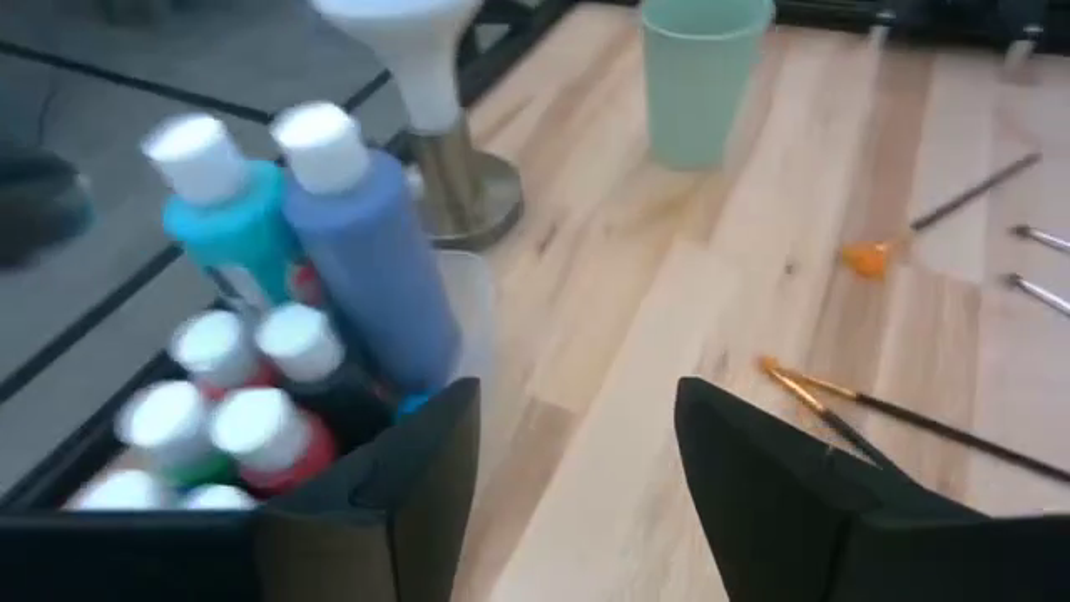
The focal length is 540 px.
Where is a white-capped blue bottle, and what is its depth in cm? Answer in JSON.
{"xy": [224, 223], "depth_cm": 20.5}
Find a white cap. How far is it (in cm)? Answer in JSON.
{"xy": [194, 156], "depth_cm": 19.2}
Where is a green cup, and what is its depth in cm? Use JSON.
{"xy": [689, 51], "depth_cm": 32.6}
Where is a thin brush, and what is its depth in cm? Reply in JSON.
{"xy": [908, 417], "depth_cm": 27.0}
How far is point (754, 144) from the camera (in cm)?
41.9
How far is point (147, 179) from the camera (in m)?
2.002
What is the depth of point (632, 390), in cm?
29.7
